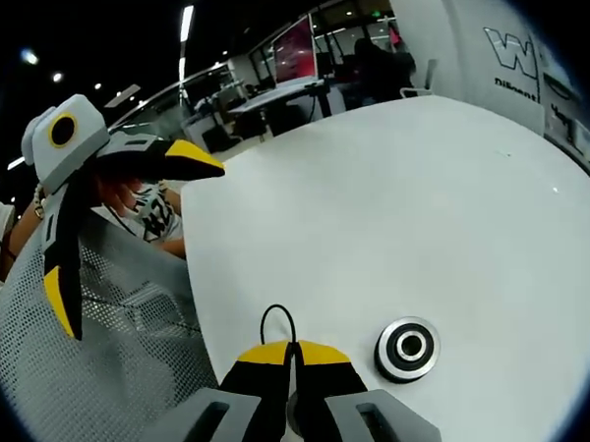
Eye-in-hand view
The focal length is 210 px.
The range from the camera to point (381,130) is 40.5 centimeters.
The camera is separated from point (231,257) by 21.9 centimeters.
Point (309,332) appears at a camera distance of 13.7 centimeters.
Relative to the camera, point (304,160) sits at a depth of 35.9 centimeters.
